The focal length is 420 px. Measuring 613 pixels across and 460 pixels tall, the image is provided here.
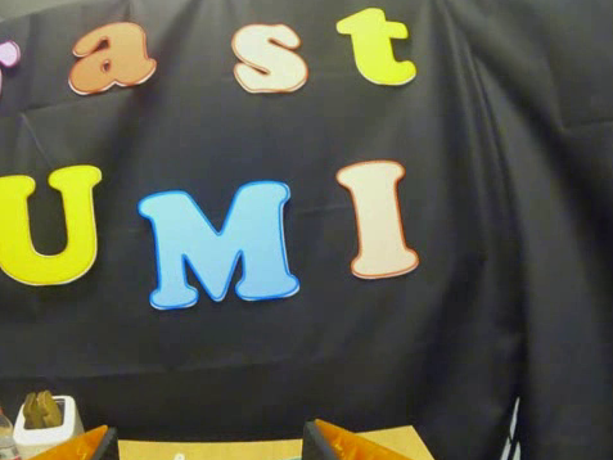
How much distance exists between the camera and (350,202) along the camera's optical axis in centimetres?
97.2

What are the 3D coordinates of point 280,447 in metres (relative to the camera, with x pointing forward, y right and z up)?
(0.757, -0.029, -0.516)

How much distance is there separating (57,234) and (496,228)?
1.05m

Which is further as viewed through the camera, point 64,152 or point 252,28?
point 252,28

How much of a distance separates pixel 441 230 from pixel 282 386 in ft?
1.89

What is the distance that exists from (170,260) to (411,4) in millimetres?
1121

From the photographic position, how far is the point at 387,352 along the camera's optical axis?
94.8 cm

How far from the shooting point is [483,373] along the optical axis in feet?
2.94

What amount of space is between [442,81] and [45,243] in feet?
3.69

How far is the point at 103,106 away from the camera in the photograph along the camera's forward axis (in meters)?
0.86

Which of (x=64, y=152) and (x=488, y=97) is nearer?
(x=64, y=152)

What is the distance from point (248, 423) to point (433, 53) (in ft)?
3.99

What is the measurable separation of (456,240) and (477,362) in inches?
13.39

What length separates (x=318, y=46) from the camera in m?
1.00

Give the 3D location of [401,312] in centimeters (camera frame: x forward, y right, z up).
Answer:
(96.2, 23.7, -21.9)

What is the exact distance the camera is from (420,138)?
101.3 centimetres

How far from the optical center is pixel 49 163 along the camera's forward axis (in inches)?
32.30

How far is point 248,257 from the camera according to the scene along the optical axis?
920 mm

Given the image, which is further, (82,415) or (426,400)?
(426,400)

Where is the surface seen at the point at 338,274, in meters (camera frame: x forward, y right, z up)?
(0.953, 0.077, -0.115)

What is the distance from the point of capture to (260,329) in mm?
915
